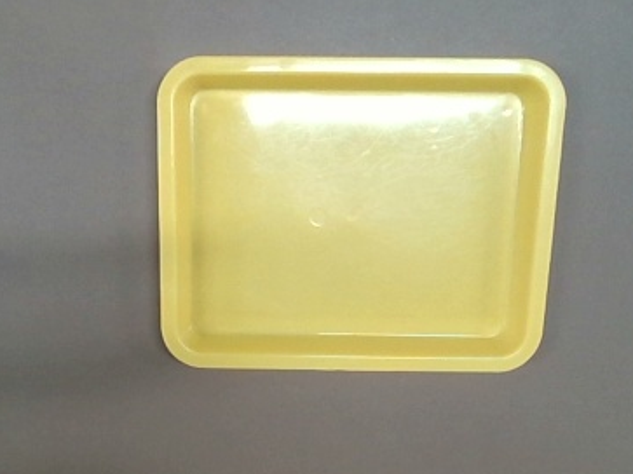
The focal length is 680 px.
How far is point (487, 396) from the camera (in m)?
0.624
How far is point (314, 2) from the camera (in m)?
0.557
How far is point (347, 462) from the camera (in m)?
0.643
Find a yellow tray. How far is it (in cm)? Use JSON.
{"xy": [358, 204], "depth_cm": 59.1}
